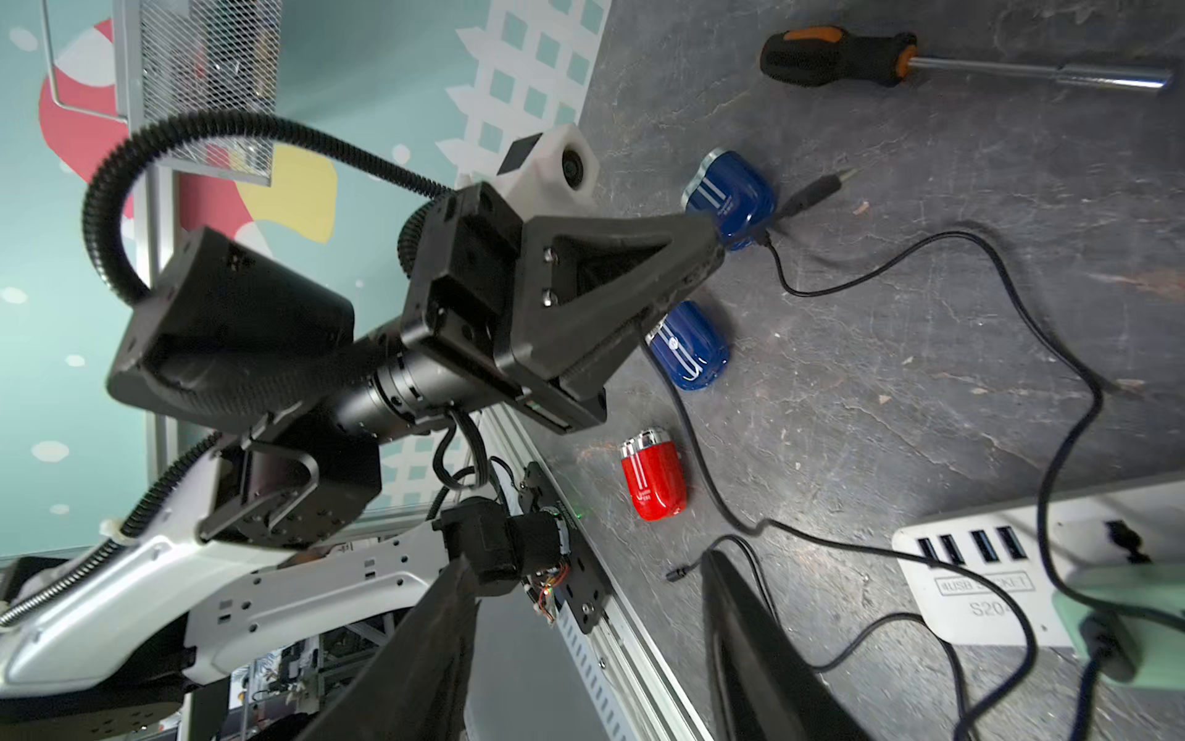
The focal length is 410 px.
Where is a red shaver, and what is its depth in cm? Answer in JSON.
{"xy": [653, 477], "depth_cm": 35.3}
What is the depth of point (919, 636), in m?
0.226
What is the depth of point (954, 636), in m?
0.191
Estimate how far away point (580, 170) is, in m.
0.234
